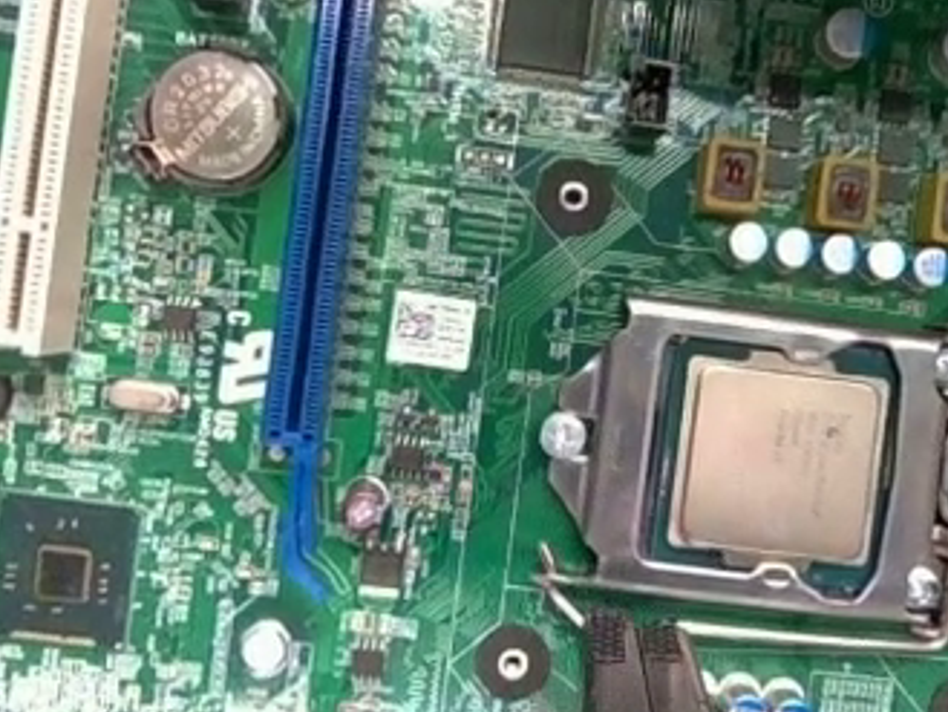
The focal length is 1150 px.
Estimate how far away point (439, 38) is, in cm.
18.2
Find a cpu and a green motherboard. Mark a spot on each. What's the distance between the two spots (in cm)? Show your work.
Cpu: at (776, 456), depth ≈ 18.0 cm
Green motherboard: at (534, 165), depth ≈ 18.3 cm
Offset across the image ≈ 6.0 cm
Depth offset = 18.3 - 18.0 = 0.3 cm
Distance = sqrt(offset across the image^2 + depth offset^2) = sqrt(6.0^2 + 0.3^2) = 6.0 cm
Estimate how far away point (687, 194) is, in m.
0.184
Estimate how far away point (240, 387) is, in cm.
17.9
